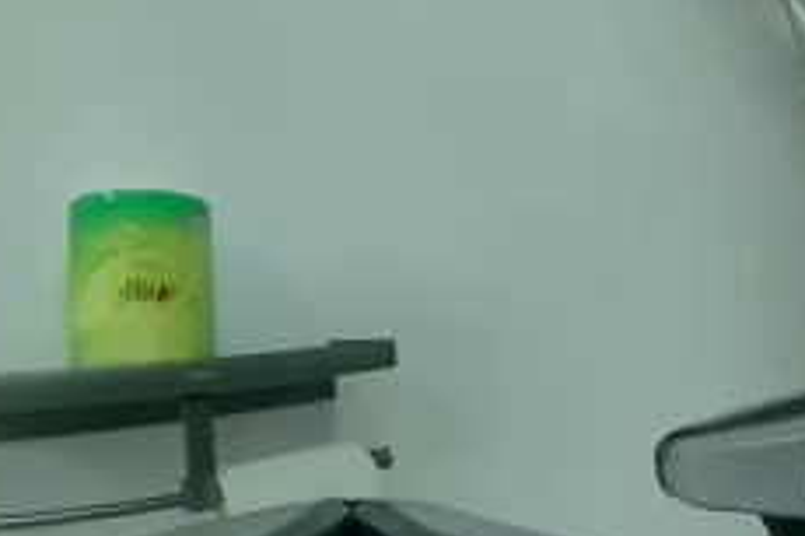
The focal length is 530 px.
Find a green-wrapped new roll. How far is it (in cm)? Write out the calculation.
Location: (138, 243)
Opposite edges: (135, 189), (144, 361)
Apparent size = sqrt((144 - 135)^2 + (361 - 189)^2) = 172 px
Real size ≈ 9.9 cm
Depth = focal length * real size / apparent size = 530 * 9.9 / 172 = 30.5 cm
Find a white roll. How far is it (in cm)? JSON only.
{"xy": [330, 471], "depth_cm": 32.6}
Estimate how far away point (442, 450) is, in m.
0.490
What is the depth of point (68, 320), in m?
0.340
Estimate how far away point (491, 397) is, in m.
0.533
